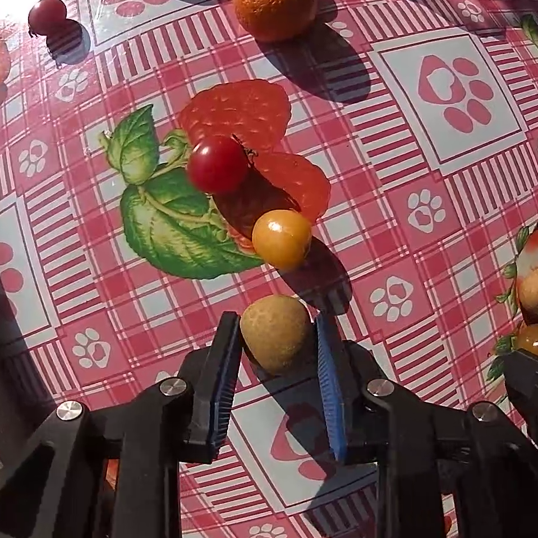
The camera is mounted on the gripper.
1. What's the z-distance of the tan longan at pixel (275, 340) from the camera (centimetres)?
10.5 cm
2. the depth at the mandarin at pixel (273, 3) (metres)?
0.117 m
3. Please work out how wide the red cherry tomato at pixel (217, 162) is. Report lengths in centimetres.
2.2 cm
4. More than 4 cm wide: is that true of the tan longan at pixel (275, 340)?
No
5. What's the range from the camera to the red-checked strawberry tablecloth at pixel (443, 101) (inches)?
5.8 in
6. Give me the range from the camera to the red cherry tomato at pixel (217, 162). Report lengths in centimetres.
12.1 cm
